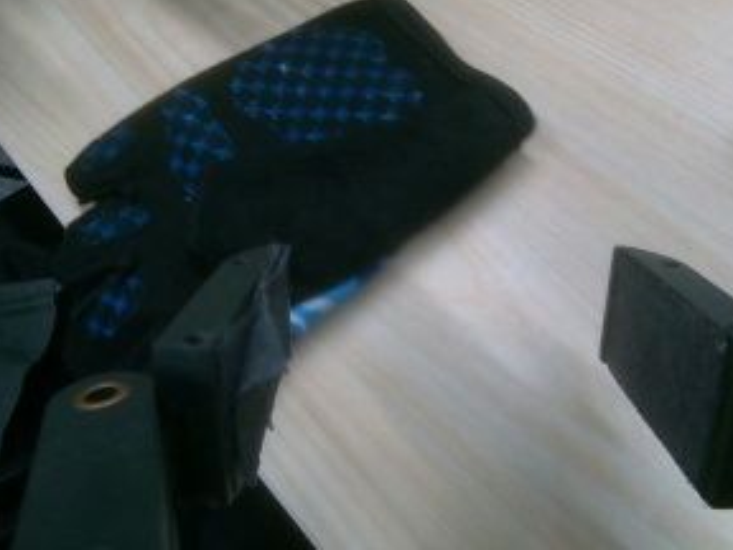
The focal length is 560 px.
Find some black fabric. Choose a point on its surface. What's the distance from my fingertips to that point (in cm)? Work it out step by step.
Where the fingertips would meet: pixel (439, 276), depth ≈ 11.2 cm
Black fabric: pixel (327, 138), depth ≈ 14.5 cm
Ahead = object depth - fingertip depth = 14.5 - 11.2 = 3.3 cm
Right of the fingertips ≈ -2.7 cm
Down from the fingertips ≈ -3.4 cm
Distance = √(ahead² + right² + down²) = √(3.3² + (-2.7)² + (-3.4)²) = 5.5 cm
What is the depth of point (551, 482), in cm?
11.4
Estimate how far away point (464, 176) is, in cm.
13.9
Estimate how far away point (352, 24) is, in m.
0.158
